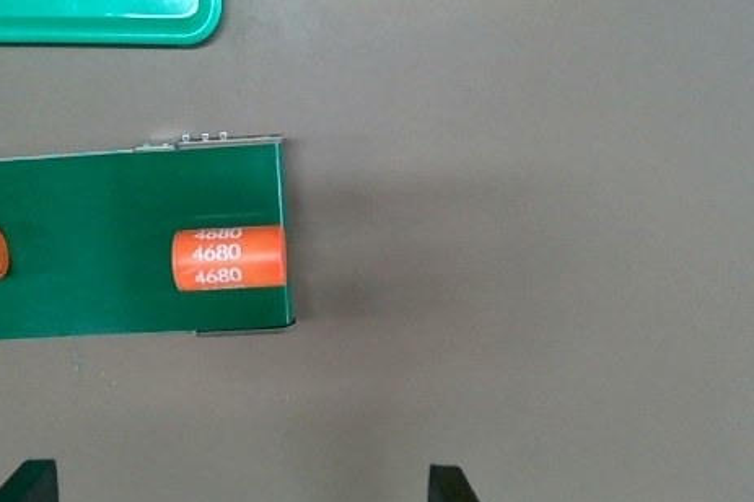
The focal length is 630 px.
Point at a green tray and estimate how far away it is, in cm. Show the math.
Position in the image: (88, 222)
Endpoints: (22, 158), (29, 336)
Size in the image = √((29 - 22)² + (336 - 158)²) = 178 px
Actual size ≈ 14.7 cm
Depth = focal length · actual size / size in the image = 630 · 14.7 / 178 = 52.0 cm
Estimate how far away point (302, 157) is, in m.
0.55
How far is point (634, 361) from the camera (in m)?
0.60
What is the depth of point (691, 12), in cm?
51.0
